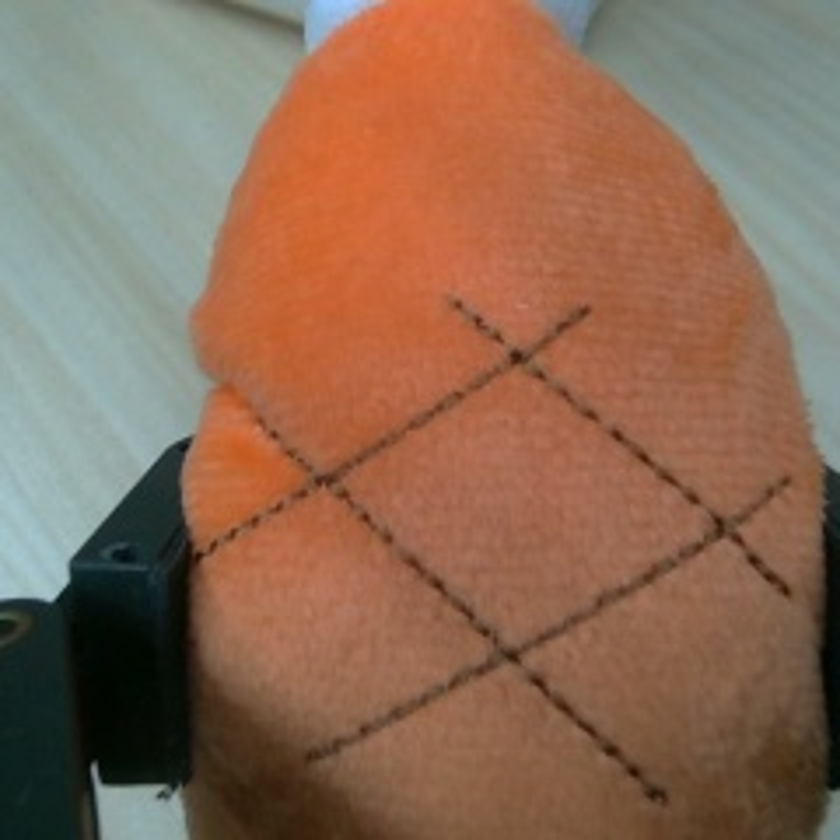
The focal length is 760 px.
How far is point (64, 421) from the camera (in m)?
0.18
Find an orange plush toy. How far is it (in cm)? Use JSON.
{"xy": [505, 488], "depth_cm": 6.7}
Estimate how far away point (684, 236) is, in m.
0.07
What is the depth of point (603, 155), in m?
0.07
